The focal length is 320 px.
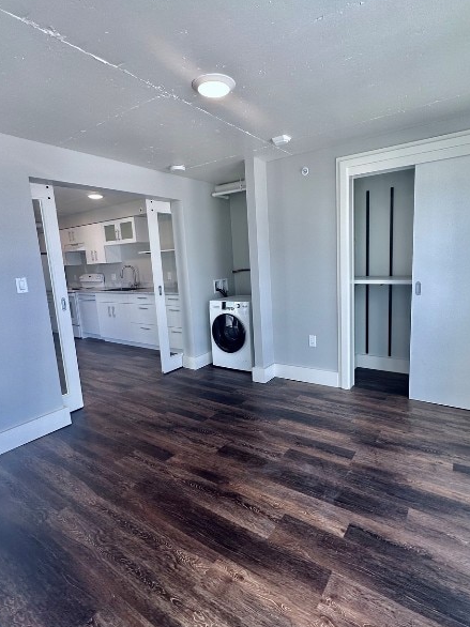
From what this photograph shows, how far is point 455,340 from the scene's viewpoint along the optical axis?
253 centimetres

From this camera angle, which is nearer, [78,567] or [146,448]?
[78,567]

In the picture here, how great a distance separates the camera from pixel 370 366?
365cm

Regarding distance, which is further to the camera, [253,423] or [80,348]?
[80,348]

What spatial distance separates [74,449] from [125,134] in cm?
240

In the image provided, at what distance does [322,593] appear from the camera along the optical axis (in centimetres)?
128

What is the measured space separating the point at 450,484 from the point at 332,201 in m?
2.36

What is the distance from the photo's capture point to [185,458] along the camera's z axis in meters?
2.25

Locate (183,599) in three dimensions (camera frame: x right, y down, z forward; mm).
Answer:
(-199, 1143, 1311)

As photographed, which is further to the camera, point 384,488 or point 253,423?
point 253,423

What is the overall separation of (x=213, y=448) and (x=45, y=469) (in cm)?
114

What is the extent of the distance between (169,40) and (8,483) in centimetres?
268

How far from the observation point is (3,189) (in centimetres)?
243

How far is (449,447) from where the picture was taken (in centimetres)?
211

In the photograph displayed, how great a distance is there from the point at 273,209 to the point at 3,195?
2.30 meters

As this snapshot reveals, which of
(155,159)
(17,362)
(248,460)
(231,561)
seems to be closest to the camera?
(231,561)

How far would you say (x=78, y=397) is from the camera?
10.3 ft

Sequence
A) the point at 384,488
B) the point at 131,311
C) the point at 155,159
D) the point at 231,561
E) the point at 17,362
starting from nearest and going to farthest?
the point at 231,561, the point at 384,488, the point at 17,362, the point at 155,159, the point at 131,311

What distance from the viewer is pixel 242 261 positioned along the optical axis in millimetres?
4579

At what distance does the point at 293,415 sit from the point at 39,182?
9.46ft

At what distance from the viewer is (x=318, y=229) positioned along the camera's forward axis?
3084 mm

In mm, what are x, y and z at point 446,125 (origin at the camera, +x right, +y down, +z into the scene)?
(1624, -1435, 2340)

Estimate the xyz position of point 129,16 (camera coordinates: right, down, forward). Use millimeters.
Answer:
(-410, -1168, 1264)
